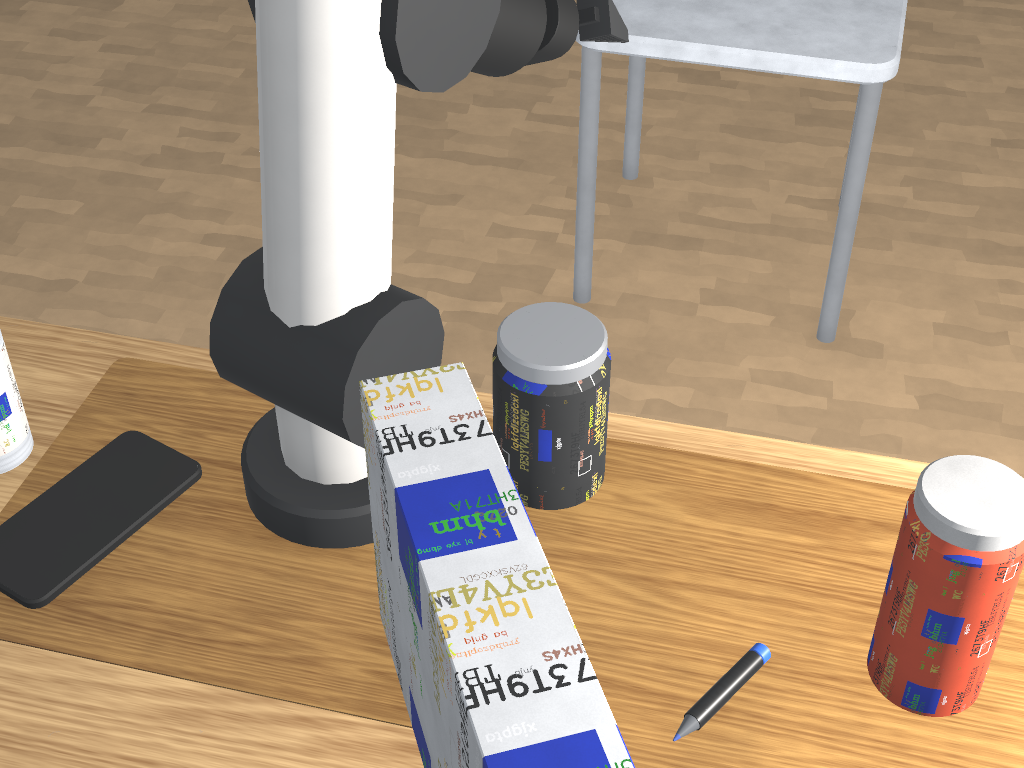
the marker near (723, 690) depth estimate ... 31.5 in.
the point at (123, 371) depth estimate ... 40.9 in.
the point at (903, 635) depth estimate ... 30.2 in.
